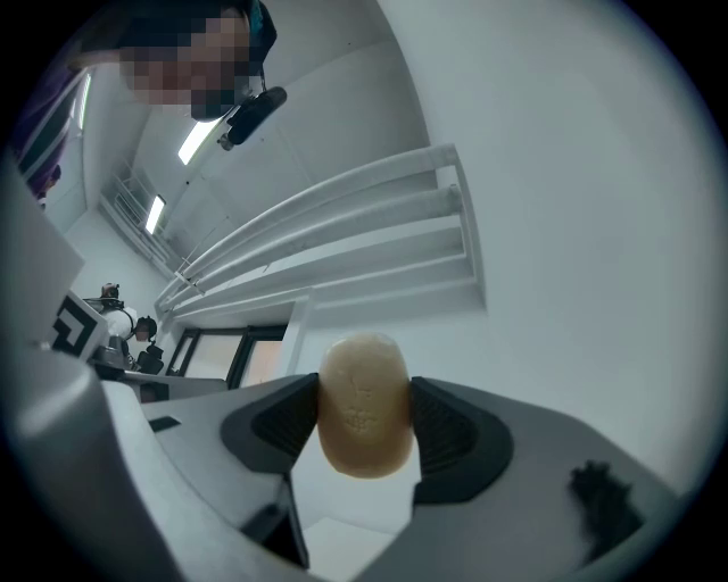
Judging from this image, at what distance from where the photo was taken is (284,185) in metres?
1.84

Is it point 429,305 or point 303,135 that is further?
point 303,135

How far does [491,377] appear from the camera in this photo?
48.1cm

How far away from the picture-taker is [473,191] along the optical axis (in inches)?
20.12

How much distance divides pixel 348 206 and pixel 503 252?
4.447 feet

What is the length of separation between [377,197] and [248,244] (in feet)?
6.13

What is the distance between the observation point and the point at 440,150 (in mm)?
538

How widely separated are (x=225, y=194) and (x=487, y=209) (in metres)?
3.09

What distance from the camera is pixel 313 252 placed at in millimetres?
1145

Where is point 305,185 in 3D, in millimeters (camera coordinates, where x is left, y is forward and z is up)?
(730, 1831, 1273)

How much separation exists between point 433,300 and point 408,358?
0.935 ft

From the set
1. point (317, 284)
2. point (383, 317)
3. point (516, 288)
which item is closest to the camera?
point (516, 288)

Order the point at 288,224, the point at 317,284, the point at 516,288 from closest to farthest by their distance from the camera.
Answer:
1. the point at 516,288
2. the point at 317,284
3. the point at 288,224

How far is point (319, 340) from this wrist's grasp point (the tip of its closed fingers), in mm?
826

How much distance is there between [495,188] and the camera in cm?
36.0

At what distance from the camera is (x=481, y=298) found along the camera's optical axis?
66.2 cm

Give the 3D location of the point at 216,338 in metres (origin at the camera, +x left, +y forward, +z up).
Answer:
(1.961, 1.806, -0.622)

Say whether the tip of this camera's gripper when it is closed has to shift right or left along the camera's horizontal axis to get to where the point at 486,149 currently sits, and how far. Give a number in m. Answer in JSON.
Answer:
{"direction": "right", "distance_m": 0.330}

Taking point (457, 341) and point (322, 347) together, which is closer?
point (457, 341)

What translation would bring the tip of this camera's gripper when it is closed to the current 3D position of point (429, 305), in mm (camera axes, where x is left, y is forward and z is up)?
(-293, 640, -11)

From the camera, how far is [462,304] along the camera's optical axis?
0.69 m

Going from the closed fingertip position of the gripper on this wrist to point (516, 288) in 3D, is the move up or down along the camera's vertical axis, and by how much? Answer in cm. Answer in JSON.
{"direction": "up", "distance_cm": 6.0}

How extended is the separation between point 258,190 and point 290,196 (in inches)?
19.14

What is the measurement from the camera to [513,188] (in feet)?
0.91

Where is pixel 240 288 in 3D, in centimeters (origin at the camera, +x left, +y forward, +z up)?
(121.8, 146.0, 2.7)

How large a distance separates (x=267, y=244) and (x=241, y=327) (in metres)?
1.20

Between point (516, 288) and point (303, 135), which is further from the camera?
point (303, 135)
